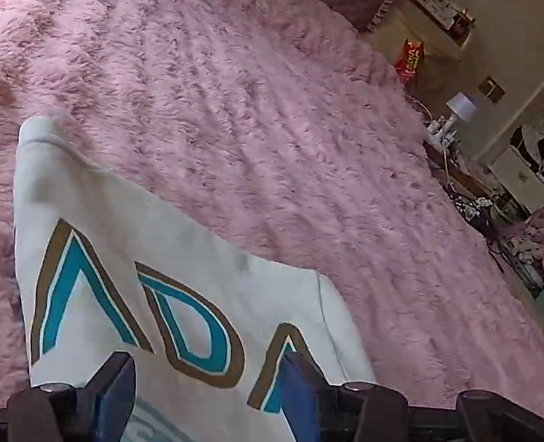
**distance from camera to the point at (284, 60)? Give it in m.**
1.316 m

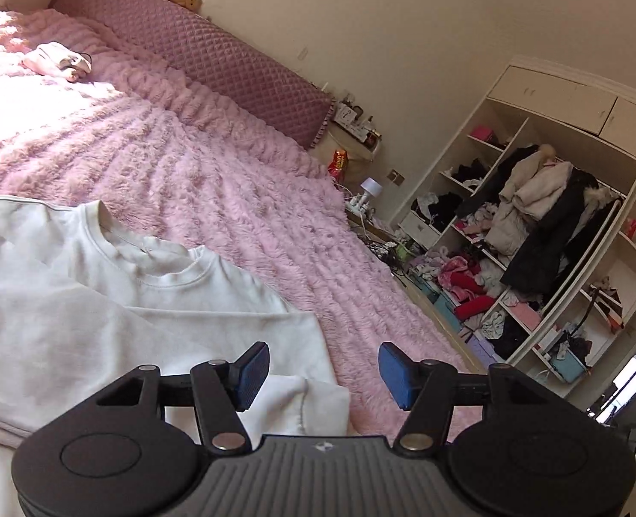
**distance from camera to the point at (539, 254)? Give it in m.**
1.695 m

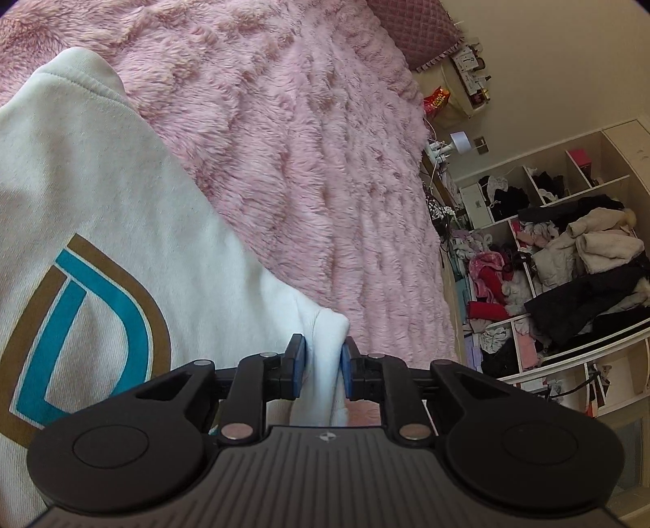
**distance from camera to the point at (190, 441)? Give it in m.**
0.055 m

